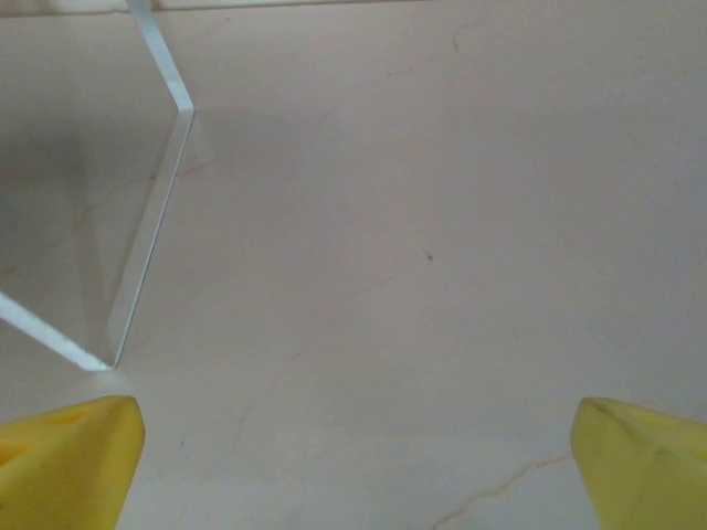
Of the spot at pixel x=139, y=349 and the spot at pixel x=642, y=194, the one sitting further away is the spot at pixel x=642, y=194.
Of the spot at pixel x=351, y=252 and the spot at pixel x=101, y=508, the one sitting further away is the spot at pixel x=351, y=252.
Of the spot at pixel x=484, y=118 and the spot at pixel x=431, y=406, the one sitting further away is the spot at pixel x=484, y=118.
